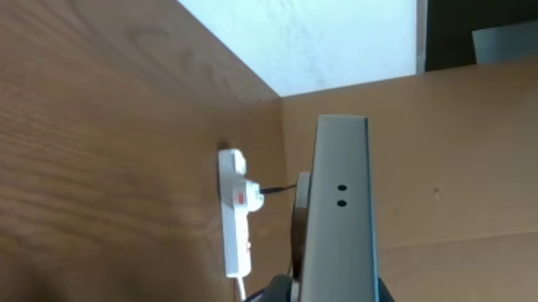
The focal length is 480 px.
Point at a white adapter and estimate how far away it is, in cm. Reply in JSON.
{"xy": [241, 191], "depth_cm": 76.2}
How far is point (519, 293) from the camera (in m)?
1.040
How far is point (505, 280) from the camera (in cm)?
105.1
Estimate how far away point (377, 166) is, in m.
1.161
